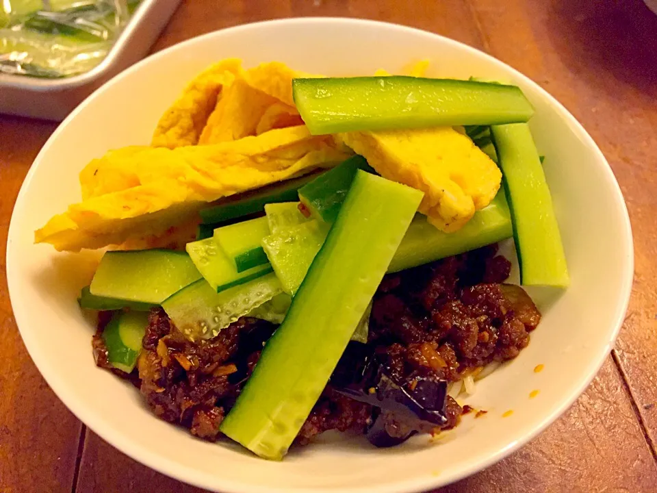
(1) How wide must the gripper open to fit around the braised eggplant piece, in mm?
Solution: 19
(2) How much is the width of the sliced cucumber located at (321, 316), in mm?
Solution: 16
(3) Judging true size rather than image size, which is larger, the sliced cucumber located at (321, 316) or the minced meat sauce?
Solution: minced meat sauce
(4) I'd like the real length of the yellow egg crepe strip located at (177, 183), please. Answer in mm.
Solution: 82
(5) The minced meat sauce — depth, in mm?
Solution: 217
